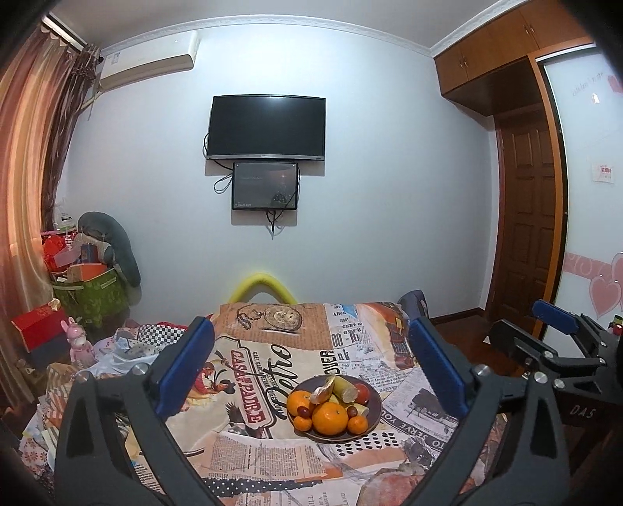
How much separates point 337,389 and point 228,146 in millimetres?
1364

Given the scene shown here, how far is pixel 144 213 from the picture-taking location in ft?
4.237

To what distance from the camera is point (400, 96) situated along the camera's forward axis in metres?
1.473

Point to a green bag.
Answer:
(94, 296)

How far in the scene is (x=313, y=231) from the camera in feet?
5.047

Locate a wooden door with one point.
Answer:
[526, 218]

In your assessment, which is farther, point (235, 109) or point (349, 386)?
point (235, 109)

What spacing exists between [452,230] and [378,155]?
0.899 m

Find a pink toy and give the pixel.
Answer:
[80,345]

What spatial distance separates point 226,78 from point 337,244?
1396 millimetres

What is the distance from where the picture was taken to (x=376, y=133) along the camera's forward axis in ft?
4.912

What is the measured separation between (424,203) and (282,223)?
107.3 cm

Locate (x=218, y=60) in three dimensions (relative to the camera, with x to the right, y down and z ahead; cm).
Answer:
(-66.3, -134.6, 118.8)

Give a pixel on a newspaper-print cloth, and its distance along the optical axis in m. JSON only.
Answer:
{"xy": [273, 374], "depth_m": 0.542}

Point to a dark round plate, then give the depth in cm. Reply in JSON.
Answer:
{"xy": [375, 393], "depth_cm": 44.0}

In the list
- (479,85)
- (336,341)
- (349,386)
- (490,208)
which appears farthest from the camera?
(490,208)

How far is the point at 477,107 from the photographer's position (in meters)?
1.506

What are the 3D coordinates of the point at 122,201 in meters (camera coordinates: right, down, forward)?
(-1.304, -0.341, 1.235)

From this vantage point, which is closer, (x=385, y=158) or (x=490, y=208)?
(x=385, y=158)

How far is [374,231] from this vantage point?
1618 mm

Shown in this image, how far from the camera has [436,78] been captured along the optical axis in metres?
1.483

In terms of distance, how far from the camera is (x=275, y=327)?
71.4cm
